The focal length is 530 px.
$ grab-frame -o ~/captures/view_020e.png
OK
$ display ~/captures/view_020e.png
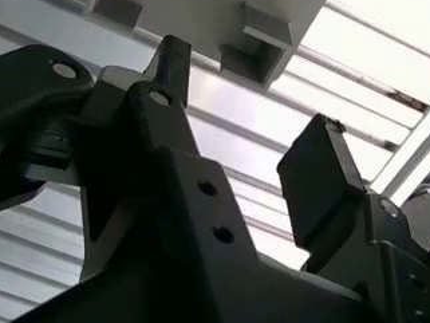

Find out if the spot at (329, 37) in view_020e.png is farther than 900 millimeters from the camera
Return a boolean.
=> False
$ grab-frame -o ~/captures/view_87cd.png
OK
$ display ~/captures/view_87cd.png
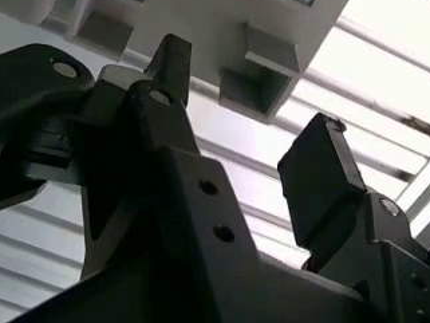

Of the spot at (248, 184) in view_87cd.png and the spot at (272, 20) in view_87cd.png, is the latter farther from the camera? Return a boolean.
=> False
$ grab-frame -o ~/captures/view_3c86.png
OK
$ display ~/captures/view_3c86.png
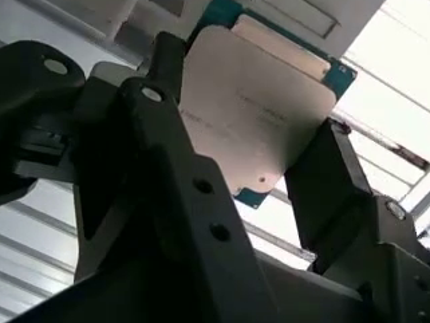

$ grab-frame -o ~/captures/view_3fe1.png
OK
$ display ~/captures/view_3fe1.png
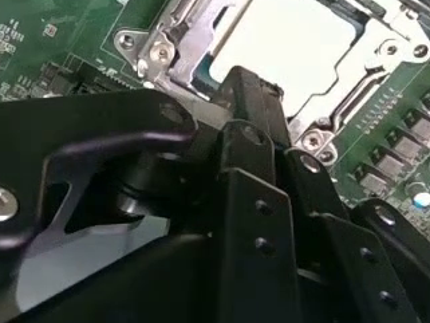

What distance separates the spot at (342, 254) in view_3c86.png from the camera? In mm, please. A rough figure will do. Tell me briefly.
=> 117 millimeters, roughly.
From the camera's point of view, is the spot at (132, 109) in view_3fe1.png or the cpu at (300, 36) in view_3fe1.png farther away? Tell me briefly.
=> I'd go with the cpu at (300, 36) in view_3fe1.png.
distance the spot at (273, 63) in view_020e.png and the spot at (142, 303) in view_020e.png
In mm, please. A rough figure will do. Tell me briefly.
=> About 278 millimeters apart.
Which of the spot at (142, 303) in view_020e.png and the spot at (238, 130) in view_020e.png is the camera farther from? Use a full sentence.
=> The spot at (238, 130) in view_020e.png is the more distant one.
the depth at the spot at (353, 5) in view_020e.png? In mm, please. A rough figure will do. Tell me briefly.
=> It's about 353 millimeters away.
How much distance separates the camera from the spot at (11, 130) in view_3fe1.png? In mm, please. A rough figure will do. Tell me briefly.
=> About 84 millimeters.
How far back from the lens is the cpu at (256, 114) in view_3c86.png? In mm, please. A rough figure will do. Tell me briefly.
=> Maybe 144 millimeters.
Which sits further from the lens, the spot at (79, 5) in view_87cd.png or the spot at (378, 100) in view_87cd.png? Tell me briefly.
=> The spot at (378, 100) in view_87cd.png, by depth.
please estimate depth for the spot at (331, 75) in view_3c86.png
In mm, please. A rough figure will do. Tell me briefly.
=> Roughly 139 millimeters from the viewpoint.
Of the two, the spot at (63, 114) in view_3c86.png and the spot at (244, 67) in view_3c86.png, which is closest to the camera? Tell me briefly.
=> Looks like the spot at (63, 114) in view_3c86.png.
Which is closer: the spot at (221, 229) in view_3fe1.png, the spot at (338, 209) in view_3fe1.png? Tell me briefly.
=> I'd say the spot at (221, 229) in view_3fe1.png.
